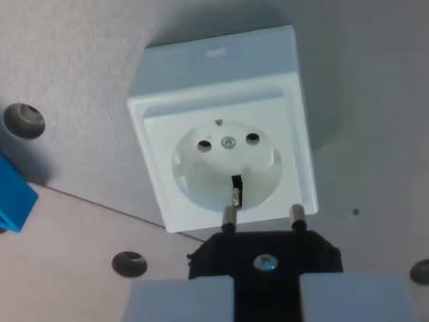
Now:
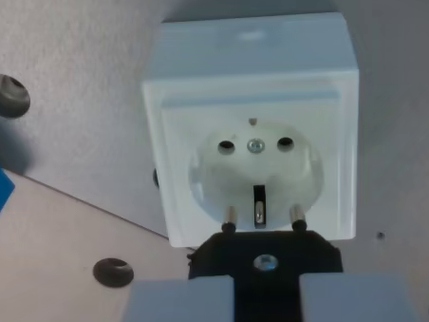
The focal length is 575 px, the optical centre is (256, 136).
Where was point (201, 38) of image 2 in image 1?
[176, 59]
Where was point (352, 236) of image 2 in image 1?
[316, 210]
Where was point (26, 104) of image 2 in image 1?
[41, 126]
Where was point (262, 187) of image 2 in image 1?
[238, 177]
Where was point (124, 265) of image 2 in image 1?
[139, 257]
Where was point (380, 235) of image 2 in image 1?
[355, 211]
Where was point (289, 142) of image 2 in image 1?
[256, 136]
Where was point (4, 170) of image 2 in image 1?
[28, 183]
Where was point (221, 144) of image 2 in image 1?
[200, 144]
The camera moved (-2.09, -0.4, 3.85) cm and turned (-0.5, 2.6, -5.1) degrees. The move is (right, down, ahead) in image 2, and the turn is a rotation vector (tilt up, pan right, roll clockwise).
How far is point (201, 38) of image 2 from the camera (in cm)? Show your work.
In image 1: (176, 59)
Lens distortion: small
Corrected for the turn = (176, 59) rotated by (0.5, -2.6, 5.1) degrees = (157, 45)
Parallax in x = 157 - 201 = -44 px
Pixels from centre = 157 - 256 = -99 px
Depth = (focal length * move right - pixels from centre * move ahead) / parallax = (575 * (-2.09) - (-99) * 3.85) / (-44) = (-1201.75 - (-381.15)) / (-44) = -820.6 / (-44) = 18.7 cm
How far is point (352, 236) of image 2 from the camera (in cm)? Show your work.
In image 1: (316, 210)
Lens distortion: small
Corrected for the turn = (316, 210) rotated by (0.5, -2.6, 5.1) degrees = (283, 209)
Parallax in x = 283 - 352 = -69 px
Pixels from centre = 283 - 256 = 27 px
Depth = (focal length * move right - pixels from centre * move ahead) / parallax = (575 * (-2.09) - 27 * 3.85) / (-69) = (-1201.75 - 103.95) / (-69) = -1305.7 / (-69) = 18.9 cm
